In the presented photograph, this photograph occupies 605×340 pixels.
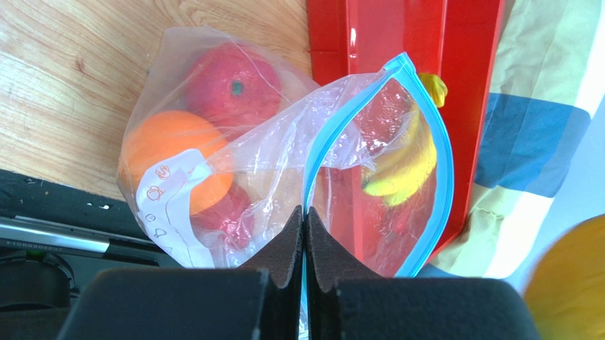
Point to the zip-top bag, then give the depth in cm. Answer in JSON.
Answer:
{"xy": [277, 152], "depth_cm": 16.1}

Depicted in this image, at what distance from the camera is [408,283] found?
0.107ft

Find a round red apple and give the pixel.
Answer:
(227, 85)

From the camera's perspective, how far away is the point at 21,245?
222 millimetres

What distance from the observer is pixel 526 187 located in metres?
0.546

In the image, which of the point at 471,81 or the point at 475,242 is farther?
the point at 475,242

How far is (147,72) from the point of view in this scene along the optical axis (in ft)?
0.805

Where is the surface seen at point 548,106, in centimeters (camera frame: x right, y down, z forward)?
(40.0, -10.9, 50.1)

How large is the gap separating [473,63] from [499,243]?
1.123 ft

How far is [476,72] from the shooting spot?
45.1cm

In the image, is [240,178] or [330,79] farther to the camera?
[330,79]

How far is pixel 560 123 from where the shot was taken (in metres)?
0.508

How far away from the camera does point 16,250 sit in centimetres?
21.7

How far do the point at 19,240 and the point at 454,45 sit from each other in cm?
55.2

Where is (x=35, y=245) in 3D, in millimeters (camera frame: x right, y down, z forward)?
(-205, 55, 229)

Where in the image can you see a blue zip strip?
(441, 170)

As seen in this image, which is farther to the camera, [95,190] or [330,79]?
[330,79]

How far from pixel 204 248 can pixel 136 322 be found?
149mm

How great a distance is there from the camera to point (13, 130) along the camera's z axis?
0.682ft

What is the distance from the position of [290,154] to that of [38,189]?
0.719 ft
